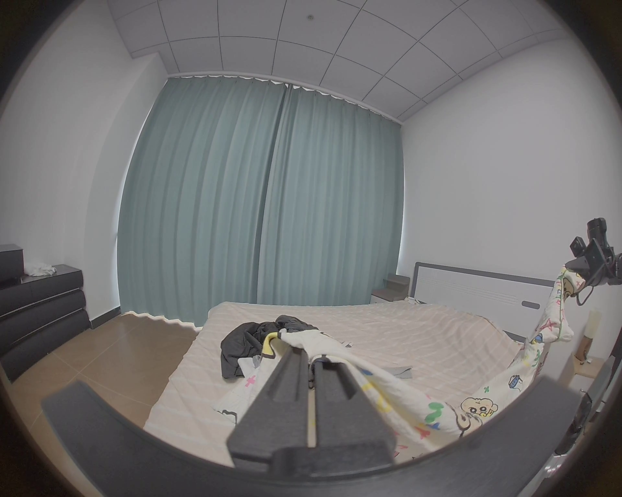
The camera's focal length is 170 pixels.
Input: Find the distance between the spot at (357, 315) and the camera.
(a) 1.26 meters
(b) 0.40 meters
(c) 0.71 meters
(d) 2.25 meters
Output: (a)
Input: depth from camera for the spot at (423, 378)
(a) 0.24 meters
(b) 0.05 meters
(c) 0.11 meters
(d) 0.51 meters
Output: (d)
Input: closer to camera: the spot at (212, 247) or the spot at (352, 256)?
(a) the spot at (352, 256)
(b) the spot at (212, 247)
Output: (b)
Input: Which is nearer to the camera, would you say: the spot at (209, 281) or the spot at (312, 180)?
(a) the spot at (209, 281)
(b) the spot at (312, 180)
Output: (a)
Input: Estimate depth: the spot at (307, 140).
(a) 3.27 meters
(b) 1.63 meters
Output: (b)
